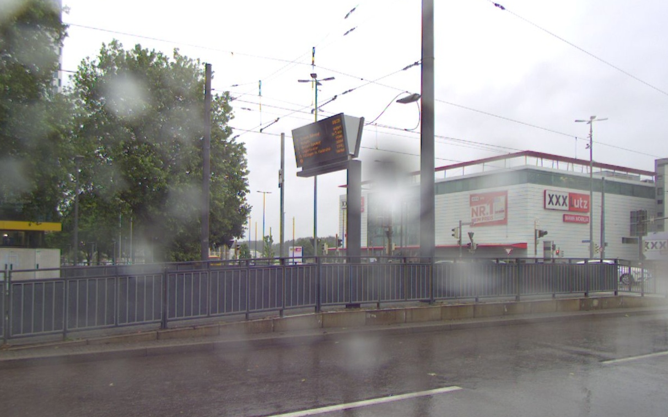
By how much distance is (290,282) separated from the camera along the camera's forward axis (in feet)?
30.5

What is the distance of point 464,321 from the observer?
1098 cm

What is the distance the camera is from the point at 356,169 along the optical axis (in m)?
10.5

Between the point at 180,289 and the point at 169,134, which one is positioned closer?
the point at 180,289

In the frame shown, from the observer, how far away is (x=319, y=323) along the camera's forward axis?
9.37 metres

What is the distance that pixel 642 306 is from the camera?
603 inches

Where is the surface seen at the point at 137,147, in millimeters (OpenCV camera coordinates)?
(-13292, -4014, 35767)

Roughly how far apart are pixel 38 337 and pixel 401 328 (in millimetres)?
6068

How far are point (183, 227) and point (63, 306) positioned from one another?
102 feet

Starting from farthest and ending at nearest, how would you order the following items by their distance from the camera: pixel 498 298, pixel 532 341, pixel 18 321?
pixel 532 341
pixel 498 298
pixel 18 321

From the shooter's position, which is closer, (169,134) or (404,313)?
(404,313)

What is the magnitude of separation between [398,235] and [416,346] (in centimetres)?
1766

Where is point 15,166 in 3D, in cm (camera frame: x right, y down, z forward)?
(-1888, -248, 3052)

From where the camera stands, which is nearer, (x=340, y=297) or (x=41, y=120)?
(x=340, y=297)

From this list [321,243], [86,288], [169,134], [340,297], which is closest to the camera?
[86,288]

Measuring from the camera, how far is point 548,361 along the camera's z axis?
13771mm

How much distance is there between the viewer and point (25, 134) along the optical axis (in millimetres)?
31535

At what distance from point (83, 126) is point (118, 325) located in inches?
1358

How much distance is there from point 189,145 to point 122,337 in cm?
3137

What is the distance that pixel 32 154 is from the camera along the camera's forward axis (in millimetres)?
30834

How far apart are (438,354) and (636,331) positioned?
27.4 ft

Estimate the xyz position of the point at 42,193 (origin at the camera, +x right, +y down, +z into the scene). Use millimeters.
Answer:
(-17326, -953, 30755)

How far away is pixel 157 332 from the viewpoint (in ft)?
25.1
